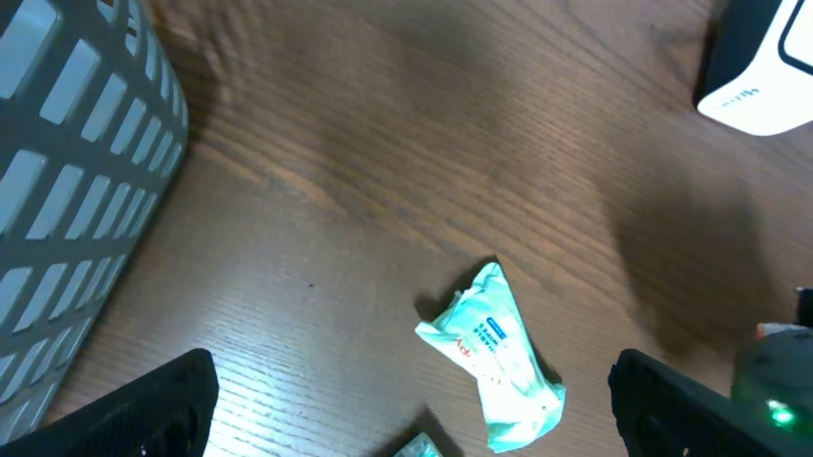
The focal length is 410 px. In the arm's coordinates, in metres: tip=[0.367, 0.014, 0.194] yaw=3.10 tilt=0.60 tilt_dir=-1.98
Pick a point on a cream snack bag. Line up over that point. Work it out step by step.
Cream snack bag: at (478, 334)
Spot straight below the gripper: (339, 303)
Offset right in the picture ≈ 0.089 m
Offset up in the picture ≈ -0.019 m
Picture right, in the arm's axes = (cos(yaw), sin(yaw)) = (cos(3.10), sin(3.10)) = (-0.999, 0.042)
Picture up, in the arm's axes = (-sin(yaw), cos(yaw)) = (-0.042, -0.999)
Move = offset right × picture right + offset up × picture up = 0.089 × (-0.999, 0.042) + (-0.019) × (-0.042, -0.999) = (-0.088, 0.023) m
Target = tip + move = (0.367, 0.014) + (-0.088, 0.023) = (0.279, 0.037) m
Length of the move = √((-0.088)² + 0.023²) = 0.091 m
Lined up before moving (within 0.02 m)? 0.091 ≥ 0.02, so no
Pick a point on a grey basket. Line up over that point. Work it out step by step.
Grey basket: at (94, 116)
Spot straight below the gripper: (339, 303)
Offset right in the picture ≈ -0.093 m
Offset up in the picture ≈ 0.074 m
Picture right, in the arm's axes = (cos(yaw), sin(yaw)) = (cos(3.10), sin(3.10)) = (-0.999, 0.042)
Picture up, in the arm's axes = (-sin(yaw), cos(yaw)) = (-0.042, -0.999)
Move = offset right × picture right + offset up × picture up = -0.093 × (-0.999, 0.042) + 0.074 × (-0.042, -0.999) = (0.090, -0.078) m
Target = tip + move = (0.367, 0.014) + (0.090, -0.078) = (0.457, -0.064) m
Length of the move = √(0.090² + (-0.078)²) = 0.119 m
Lined up before moving (within 0.02 m)? 0.119 ≥ 0.02, so no
